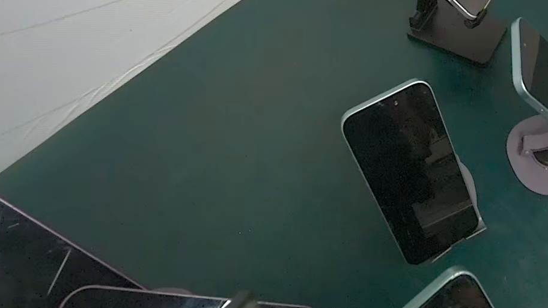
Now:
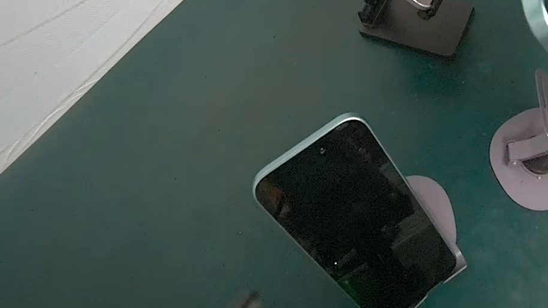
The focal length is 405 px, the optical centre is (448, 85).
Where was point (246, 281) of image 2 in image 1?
[292, 225]
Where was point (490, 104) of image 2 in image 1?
[513, 107]
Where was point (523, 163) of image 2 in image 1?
[534, 153]
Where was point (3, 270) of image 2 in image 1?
[81, 190]
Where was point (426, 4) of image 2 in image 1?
[473, 15]
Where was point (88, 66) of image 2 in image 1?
[170, 33]
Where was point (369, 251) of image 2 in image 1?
[413, 196]
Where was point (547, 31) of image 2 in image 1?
moved
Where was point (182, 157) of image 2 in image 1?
[244, 117]
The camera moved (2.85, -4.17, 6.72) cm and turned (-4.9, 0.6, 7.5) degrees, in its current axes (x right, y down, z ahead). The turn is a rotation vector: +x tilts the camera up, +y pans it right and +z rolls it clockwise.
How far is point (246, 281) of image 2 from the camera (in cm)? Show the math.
Match in image 1: (292, 225)
Lens distortion: small, but non-square pixels can throw off triangulation
Estimated depth ≈ 34.5 cm
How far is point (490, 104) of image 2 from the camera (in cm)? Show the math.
Match in image 1: (513, 107)
Lens distortion: small
With the camera's turn undone = (513, 107) rotated by (4.9, -0.6, -7.5) degrees = (509, 64)
Shift in y = 64 - 104 = -40 px
Pixels from centre = 64 - 85 = -21 px
Depth = (focal length × move down - pixels from centre × move ahead) / shift = (405 × (-4.17) - (-21) × 6.72) / (-40) = (-1688.85 - (-141.12)) / (-40) = -1547.73 / (-40) = 38.7 cm
